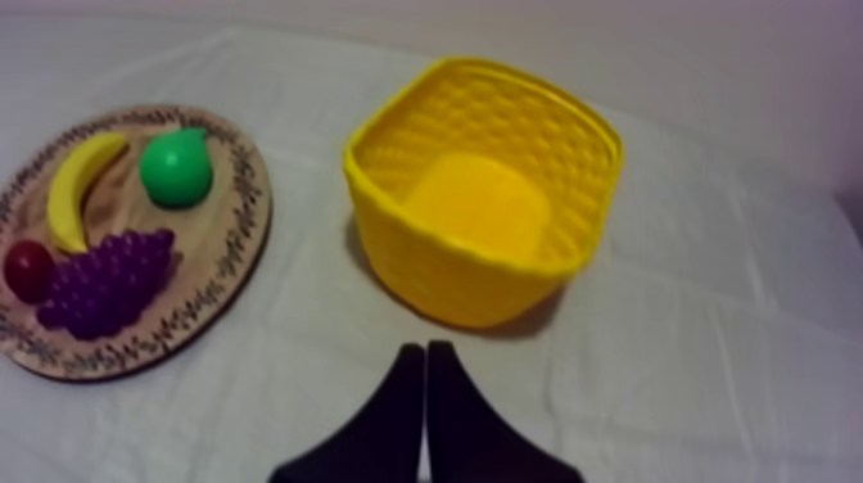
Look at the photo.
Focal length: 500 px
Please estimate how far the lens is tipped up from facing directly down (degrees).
39
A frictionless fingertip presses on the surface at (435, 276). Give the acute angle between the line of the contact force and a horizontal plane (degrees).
6
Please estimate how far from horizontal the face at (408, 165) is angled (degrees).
70
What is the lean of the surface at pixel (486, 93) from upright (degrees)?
6
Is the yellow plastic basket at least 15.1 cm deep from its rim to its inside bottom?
No
